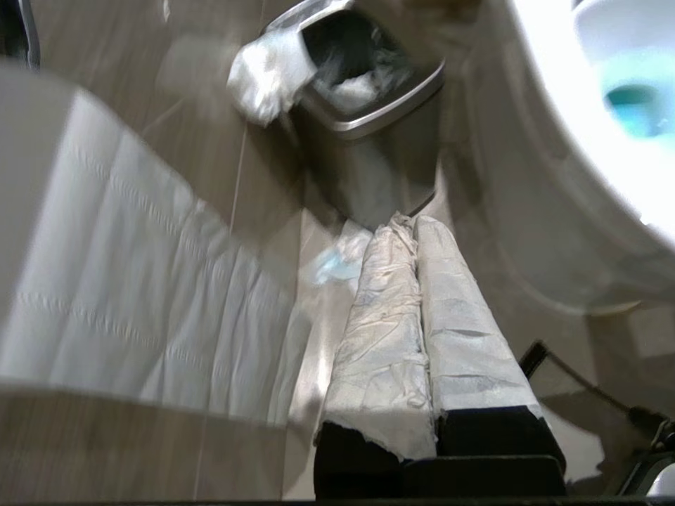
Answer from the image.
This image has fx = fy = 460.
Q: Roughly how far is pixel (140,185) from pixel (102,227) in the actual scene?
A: About 3 cm
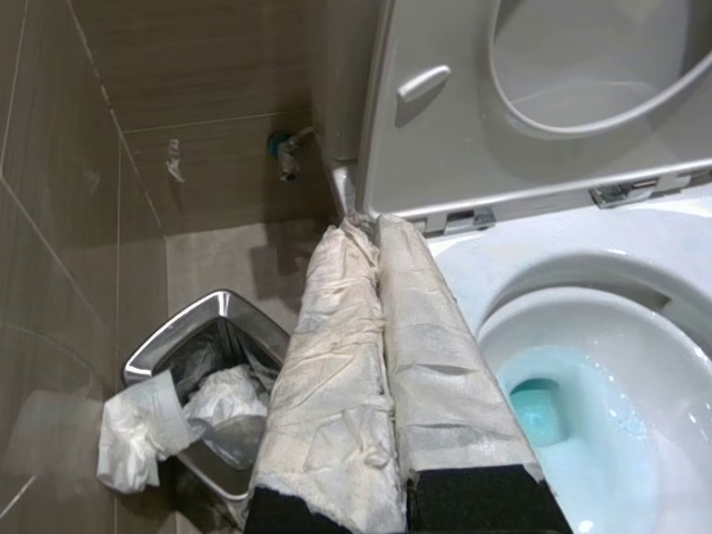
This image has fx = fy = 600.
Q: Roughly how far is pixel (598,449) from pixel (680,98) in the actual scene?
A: About 39 cm
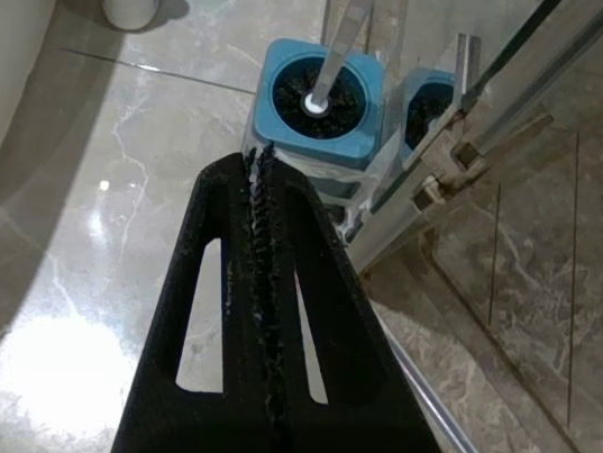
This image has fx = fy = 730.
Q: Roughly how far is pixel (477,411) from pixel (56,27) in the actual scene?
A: About 58 cm
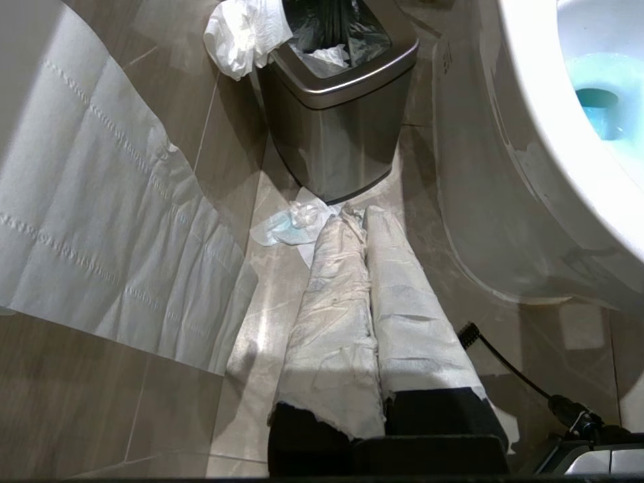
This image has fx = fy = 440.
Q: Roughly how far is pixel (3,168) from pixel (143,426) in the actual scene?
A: About 39 cm
